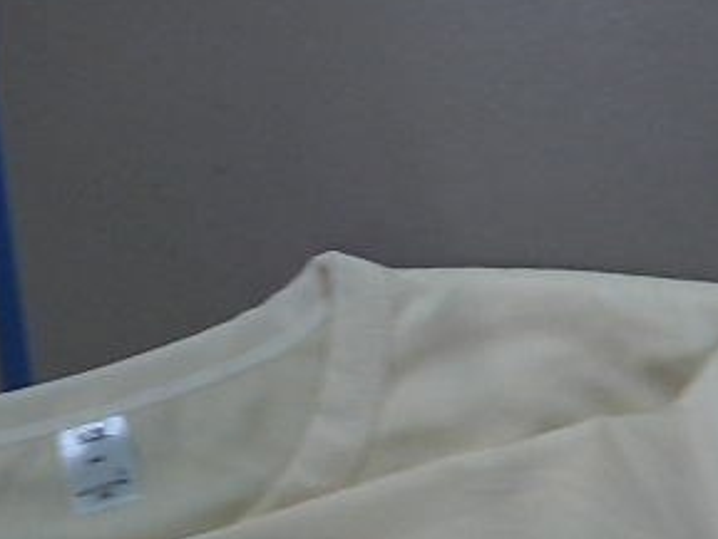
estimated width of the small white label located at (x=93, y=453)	2.1 cm.
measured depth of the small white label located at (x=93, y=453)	34.6 cm.
